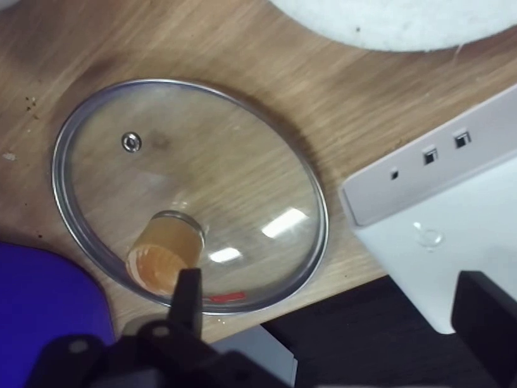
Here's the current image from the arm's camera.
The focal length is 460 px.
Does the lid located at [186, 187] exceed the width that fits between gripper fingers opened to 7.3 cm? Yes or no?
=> Yes
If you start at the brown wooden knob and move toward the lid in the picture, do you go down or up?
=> Up
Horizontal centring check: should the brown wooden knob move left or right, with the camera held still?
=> Right
